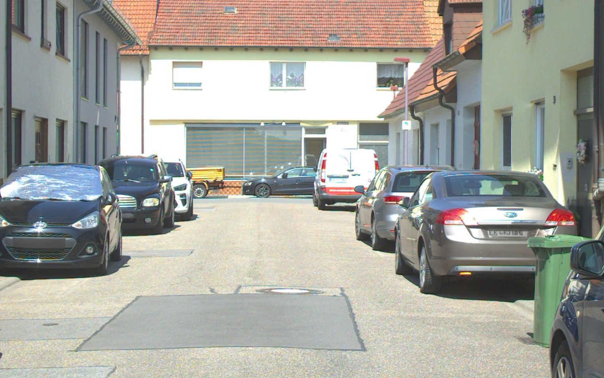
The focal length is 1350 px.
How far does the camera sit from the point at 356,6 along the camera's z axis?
205ft

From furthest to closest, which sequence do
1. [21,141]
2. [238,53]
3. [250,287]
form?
[238,53] > [21,141] > [250,287]

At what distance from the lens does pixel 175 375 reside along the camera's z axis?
954 centimetres

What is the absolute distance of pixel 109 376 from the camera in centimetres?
951

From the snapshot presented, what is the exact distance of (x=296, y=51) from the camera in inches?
2332

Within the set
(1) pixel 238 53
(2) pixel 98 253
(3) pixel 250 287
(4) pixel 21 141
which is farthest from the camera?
(1) pixel 238 53

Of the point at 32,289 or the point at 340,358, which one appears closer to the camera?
the point at 340,358

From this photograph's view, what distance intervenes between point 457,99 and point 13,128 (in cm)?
1159

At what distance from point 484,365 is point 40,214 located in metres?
8.84

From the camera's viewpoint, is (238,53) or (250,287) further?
(238,53)

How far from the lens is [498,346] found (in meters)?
11.3

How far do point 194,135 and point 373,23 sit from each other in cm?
958

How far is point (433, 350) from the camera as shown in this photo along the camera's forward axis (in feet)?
35.8

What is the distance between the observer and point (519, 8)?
89.9ft

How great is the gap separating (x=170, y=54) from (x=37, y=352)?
48973 mm

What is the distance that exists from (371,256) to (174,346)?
10.9m

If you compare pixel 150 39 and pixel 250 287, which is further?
pixel 150 39

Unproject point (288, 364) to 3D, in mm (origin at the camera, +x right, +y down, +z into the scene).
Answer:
(-98, 1281, 9926)

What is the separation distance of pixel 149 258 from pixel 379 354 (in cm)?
1064

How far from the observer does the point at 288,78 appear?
6346 centimetres

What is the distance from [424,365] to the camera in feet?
32.8

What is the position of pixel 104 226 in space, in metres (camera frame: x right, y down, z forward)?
(-2.64, 0.50, 17.99)

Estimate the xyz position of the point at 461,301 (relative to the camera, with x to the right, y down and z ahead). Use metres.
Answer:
(1.75, 1.23, 14.87)
